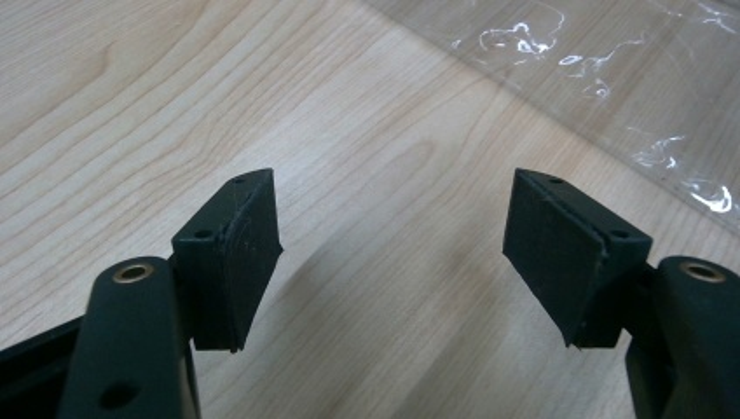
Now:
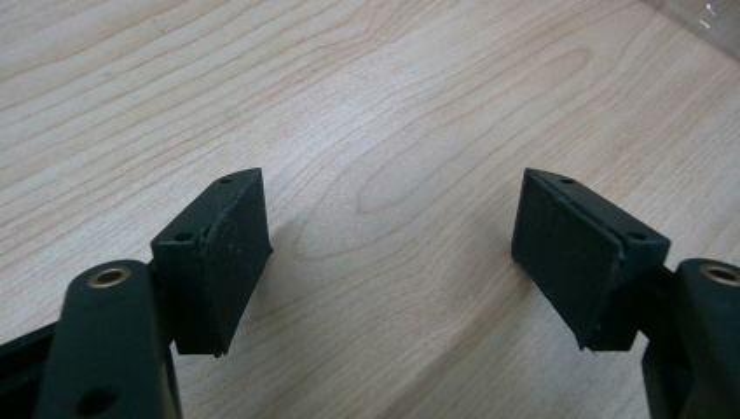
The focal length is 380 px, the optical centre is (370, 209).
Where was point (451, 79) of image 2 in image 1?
[286, 198]
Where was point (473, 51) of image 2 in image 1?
[311, 161]
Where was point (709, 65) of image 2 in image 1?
[550, 143]
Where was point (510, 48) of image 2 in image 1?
[350, 151]
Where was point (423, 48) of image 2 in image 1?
[259, 164]
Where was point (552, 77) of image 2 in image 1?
[392, 180]
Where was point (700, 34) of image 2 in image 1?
[542, 108]
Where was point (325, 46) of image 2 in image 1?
[155, 177]
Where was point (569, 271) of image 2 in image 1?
on the gripper
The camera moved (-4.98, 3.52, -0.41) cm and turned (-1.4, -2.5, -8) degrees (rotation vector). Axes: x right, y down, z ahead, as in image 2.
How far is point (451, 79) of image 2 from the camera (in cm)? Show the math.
Same point in image 1: (286, 198)
Lens distortion: small
Without the rotation = (286, 198) rotated by (1.4, 2.5, 8) degrees = (306, 179)
Disparity in x = 306 - 451 = -145 px
Pixels from centre = 306 - 370 = -64 px
Depth = (focal length · move right - pixels from centre · move ahead) / disparity = (380 · (-4.98) - (-64) · (-0.41)) / (-145) = (-1892.4 - 26.24) / (-145) = -1918.64 / (-145) = 13.2 cm
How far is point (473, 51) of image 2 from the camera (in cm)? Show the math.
Same point in image 1: (311, 161)
Lens distortion: small
Without the rotation = (311, 161) rotated by (1.4, 2.5, 8) degrees = (336, 145)
Disparity in x = 336 - 473 = -137 px
Pixels from centre = 336 - 370 = -34 px
Depth = (focal length · move right - pixels from centre · move ahead) / disparity = (380 · (-4.98) - (-34) · (-0.41)) / (-137) = (-1892.4 - 13.94) / (-137) = -1906.34 / (-137) = 13.9 cm
